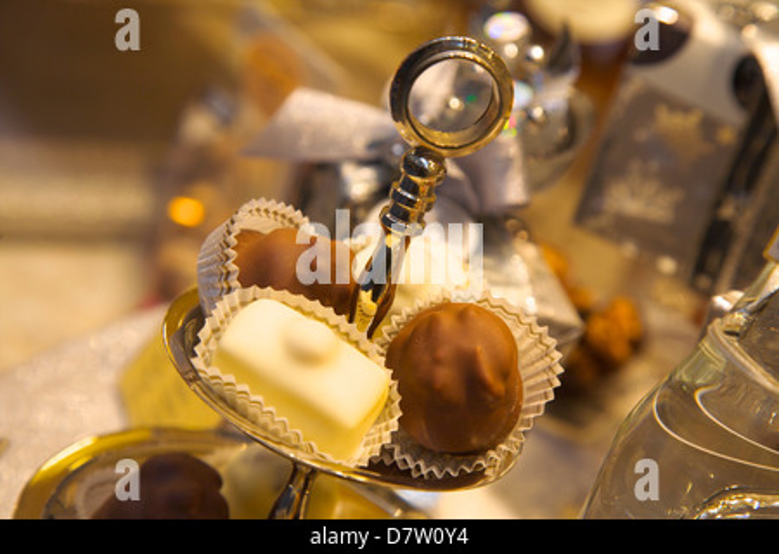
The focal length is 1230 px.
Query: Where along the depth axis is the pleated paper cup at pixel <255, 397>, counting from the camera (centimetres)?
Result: Roughly 23.4 cm.
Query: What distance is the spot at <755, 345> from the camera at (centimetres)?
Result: Roughly 26.3 cm.
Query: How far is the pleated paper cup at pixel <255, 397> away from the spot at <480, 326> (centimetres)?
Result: Roughly 4.8 cm.
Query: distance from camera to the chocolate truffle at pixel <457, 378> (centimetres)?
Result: Roughly 24.5 cm.
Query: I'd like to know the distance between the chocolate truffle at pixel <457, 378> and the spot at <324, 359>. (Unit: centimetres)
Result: Roughly 2.7 cm.
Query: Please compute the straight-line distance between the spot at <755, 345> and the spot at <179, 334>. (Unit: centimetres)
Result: Roughly 12.2 cm.
